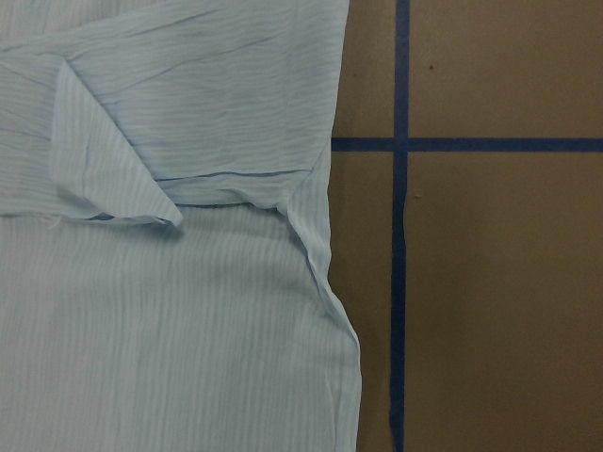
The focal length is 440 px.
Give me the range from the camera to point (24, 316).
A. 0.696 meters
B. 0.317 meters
B
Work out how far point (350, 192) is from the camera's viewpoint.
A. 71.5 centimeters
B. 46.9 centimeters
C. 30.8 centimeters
C
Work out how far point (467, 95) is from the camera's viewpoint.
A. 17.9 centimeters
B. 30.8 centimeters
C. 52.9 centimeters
B
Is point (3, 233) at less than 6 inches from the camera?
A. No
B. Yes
A
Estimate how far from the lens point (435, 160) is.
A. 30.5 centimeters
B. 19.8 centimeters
A
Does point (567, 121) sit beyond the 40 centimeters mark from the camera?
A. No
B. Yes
A
